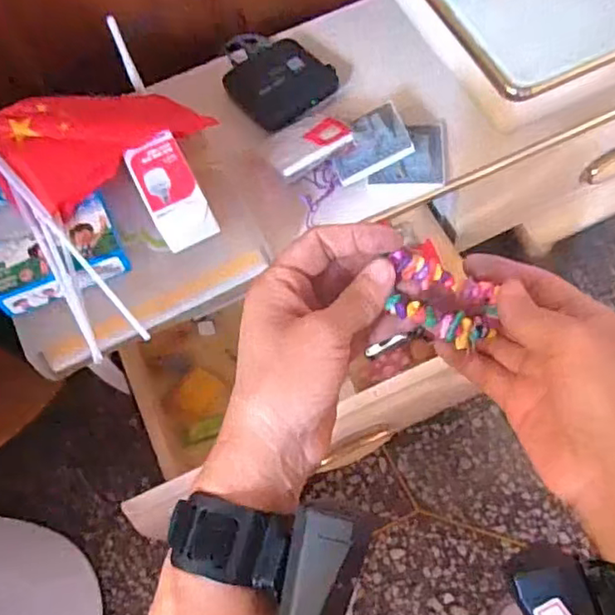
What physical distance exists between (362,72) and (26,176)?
42.1cm

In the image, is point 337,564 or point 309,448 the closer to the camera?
point 337,564

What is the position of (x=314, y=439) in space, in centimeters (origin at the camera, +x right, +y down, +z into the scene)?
(0.4, 6.9, 30.7)

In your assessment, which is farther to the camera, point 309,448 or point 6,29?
point 6,29

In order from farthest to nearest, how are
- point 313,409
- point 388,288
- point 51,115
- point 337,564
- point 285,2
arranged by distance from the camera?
point 285,2 → point 51,115 → point 388,288 → point 313,409 → point 337,564

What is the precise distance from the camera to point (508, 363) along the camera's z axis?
34.4 centimetres

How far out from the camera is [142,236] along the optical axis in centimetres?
61.4

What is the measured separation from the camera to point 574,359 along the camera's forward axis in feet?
0.901

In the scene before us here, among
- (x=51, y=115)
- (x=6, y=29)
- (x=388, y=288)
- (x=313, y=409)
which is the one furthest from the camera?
(x=6, y=29)

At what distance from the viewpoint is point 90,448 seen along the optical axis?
2.947ft

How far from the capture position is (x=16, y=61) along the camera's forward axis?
0.750m

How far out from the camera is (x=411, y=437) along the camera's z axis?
2.839 feet

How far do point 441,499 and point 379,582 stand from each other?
143mm

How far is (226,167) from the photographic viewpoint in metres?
0.642

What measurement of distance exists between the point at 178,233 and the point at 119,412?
436 mm

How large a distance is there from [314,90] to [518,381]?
1.714ft

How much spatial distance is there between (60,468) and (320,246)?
720 mm

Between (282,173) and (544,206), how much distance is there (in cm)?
41.9

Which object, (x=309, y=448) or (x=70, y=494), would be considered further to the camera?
(x=70, y=494)

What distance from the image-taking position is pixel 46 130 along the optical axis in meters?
0.599

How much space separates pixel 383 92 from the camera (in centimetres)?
77.3

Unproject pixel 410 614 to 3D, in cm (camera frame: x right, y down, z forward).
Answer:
(13.6, 40.4, 75.2)

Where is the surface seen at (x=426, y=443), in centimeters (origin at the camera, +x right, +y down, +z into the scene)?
(17.4, 20.1, 85.8)
